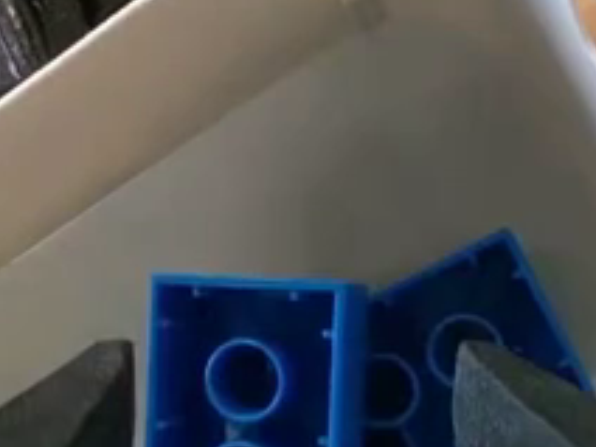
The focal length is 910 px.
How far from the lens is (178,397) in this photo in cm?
14.5

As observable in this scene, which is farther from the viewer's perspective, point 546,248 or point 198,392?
point 546,248

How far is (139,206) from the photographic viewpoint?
0.658ft

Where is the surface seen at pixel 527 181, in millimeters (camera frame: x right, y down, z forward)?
(44, -8, 181)

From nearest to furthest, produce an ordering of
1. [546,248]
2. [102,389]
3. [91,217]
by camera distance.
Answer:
[102,389], [546,248], [91,217]

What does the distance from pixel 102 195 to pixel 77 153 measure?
2.5cm

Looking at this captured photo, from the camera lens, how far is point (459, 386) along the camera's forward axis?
108mm

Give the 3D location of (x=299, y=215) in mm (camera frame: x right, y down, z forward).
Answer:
(0, -2, 192)

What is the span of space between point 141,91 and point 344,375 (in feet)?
0.221

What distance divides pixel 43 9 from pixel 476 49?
88 millimetres

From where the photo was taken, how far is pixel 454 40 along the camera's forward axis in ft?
0.609

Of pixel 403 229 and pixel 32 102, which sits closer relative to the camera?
pixel 32 102

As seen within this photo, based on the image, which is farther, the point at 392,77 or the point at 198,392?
the point at 392,77

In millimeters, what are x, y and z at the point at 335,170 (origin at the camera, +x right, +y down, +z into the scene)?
(7, -11, 190)

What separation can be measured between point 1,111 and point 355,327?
69mm

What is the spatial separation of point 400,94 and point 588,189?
4.1 centimetres

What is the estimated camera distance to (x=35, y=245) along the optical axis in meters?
0.206

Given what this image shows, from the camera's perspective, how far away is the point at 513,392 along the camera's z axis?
0.093m

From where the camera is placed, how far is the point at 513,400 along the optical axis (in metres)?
0.091

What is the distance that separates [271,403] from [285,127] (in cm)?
7.0

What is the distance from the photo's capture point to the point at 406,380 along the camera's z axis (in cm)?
15.9

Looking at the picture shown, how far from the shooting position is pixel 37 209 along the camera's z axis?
0.191 metres

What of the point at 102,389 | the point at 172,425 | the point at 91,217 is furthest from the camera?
the point at 91,217
